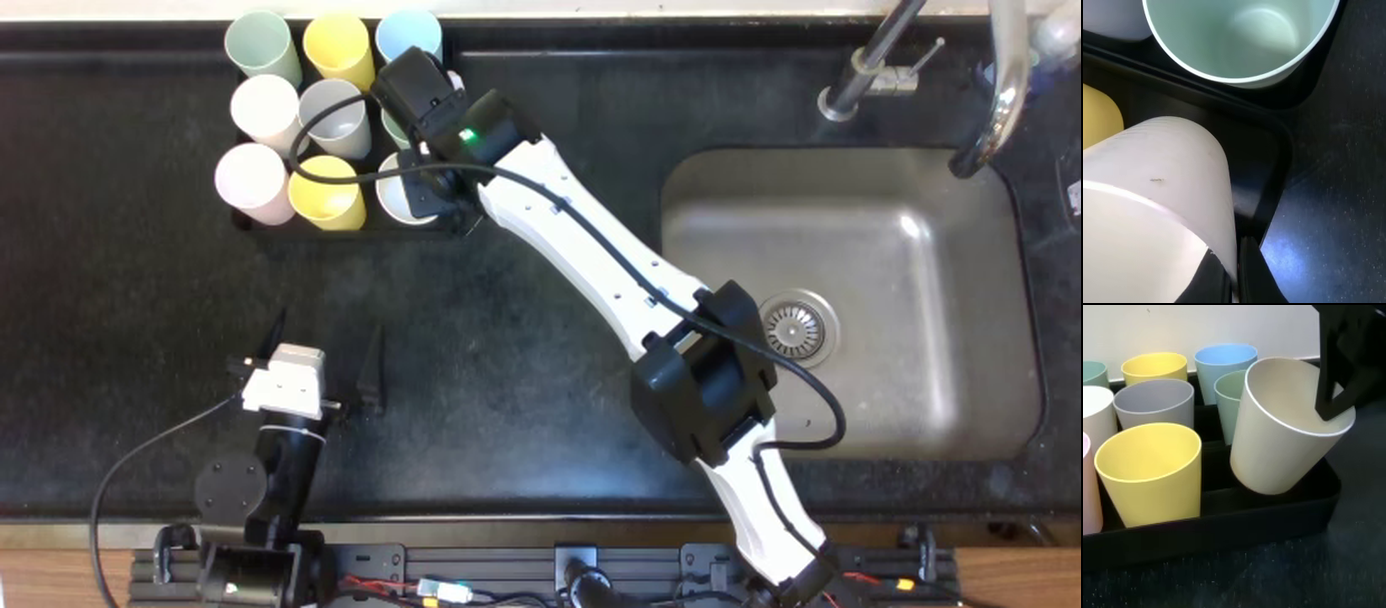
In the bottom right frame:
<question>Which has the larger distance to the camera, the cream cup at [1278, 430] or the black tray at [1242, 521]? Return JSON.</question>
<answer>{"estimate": "black tray"}</answer>
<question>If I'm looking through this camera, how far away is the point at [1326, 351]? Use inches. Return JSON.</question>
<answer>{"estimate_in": 8.6}</answer>
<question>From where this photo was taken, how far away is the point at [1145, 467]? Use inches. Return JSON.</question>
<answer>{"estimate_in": 11.2}</answer>
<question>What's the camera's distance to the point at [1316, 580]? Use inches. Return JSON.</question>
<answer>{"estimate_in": 10.3}</answer>
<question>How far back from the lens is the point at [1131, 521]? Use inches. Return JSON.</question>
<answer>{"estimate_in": 10.0}</answer>
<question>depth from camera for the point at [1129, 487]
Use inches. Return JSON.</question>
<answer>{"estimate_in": 9.0}</answer>
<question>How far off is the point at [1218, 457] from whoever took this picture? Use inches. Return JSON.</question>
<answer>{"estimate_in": 13.0}</answer>
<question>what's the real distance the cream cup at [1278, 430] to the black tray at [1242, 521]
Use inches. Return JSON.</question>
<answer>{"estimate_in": 3.4}</answer>
